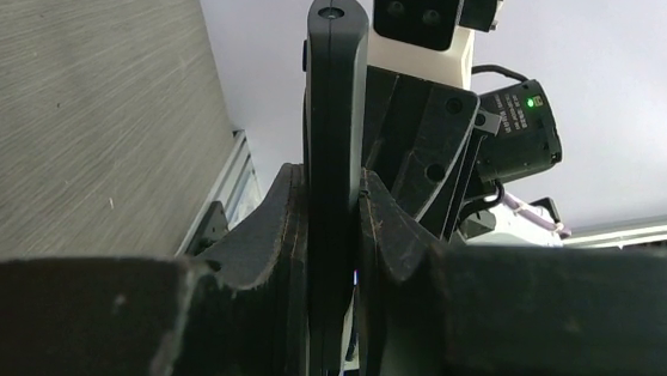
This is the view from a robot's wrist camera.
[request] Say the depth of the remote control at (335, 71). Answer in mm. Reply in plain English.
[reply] Somewhere near 94mm.
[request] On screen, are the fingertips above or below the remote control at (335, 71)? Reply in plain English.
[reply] In the shot, the fingertips are below the remote control at (335, 71).
